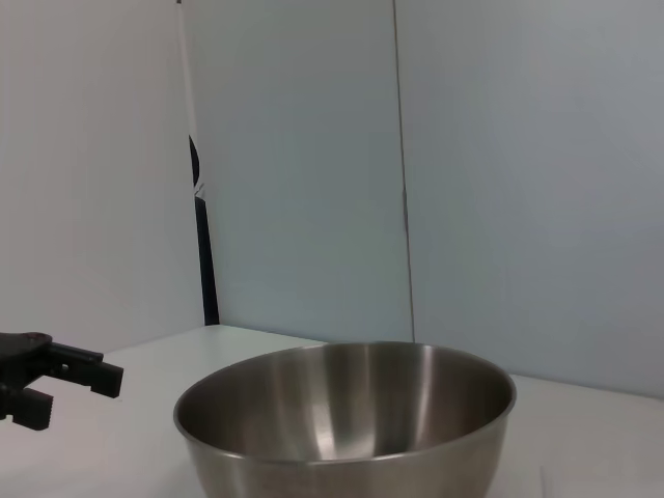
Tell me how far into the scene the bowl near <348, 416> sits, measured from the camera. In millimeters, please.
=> 524 mm.
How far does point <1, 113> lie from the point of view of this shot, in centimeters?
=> 79.4 cm.
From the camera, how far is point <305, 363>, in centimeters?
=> 53.0 cm.
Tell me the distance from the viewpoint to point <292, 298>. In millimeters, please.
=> 922 mm.
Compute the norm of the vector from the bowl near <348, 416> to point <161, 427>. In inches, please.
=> 8.6 in.
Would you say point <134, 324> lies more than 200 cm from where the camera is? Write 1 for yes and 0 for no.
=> 0
